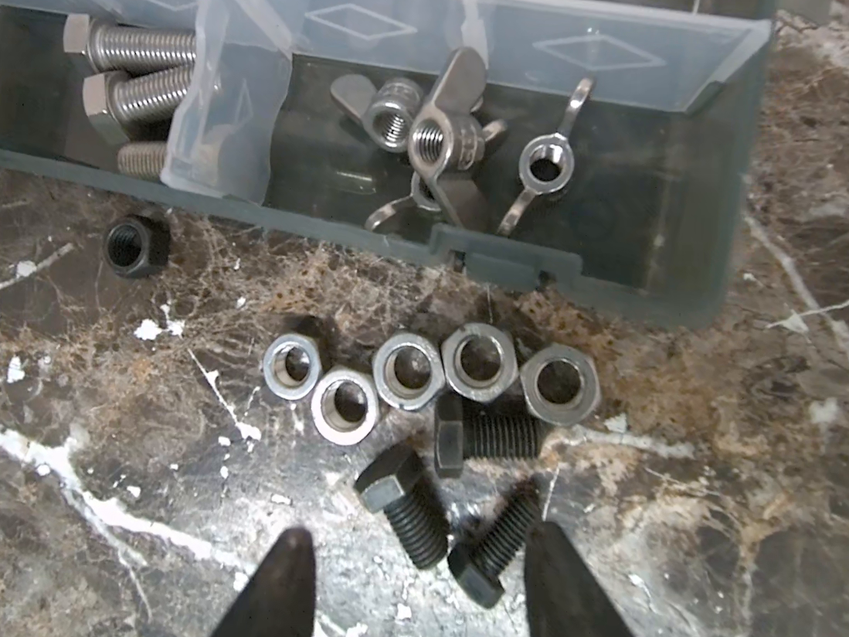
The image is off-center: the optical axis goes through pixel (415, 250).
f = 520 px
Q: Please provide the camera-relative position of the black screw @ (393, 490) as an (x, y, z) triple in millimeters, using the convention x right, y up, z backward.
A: (-9, -68, -161)
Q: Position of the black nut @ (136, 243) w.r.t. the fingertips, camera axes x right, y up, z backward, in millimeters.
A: (-113, 55, -114)
